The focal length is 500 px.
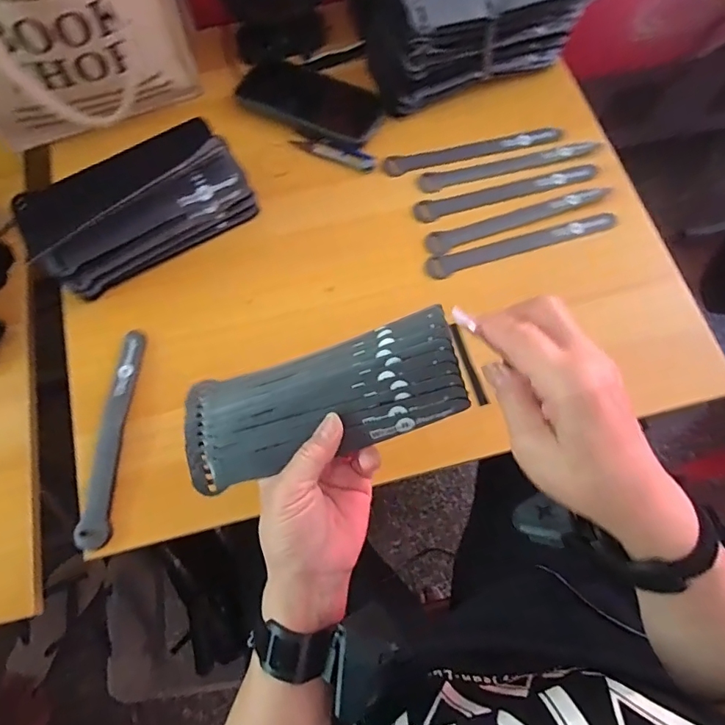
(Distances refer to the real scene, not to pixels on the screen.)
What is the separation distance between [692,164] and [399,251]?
111.1cm

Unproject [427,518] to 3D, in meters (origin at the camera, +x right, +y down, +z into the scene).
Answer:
(0.124, 0.300, 0.944)

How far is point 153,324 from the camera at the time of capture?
48.5 centimetres

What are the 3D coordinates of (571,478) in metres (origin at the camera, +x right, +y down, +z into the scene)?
(0.109, 0.061, 0.263)

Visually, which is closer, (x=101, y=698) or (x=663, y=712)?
(x=663, y=712)

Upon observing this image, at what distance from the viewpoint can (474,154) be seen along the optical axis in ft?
1.86

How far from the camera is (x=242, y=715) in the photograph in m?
0.32

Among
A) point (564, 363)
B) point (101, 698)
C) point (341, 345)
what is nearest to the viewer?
point (564, 363)

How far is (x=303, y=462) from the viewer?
1.039ft

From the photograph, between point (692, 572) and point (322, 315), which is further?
point (322, 315)

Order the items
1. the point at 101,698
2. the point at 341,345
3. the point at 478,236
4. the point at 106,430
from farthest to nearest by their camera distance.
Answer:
the point at 101,698, the point at 478,236, the point at 106,430, the point at 341,345

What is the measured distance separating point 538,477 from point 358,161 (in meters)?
0.41

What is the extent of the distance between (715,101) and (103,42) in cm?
122.5

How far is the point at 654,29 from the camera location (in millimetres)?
843

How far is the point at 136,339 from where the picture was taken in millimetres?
474

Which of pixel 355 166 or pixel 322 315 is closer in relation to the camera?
pixel 322 315

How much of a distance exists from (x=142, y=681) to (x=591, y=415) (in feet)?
2.79

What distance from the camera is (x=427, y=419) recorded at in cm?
33.2

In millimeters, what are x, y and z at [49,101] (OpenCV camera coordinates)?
(-287, -237, 468)

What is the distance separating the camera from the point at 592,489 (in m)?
0.26

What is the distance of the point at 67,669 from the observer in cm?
80.5

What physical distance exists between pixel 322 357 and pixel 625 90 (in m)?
0.88

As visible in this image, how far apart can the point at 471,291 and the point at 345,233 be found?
0.457ft
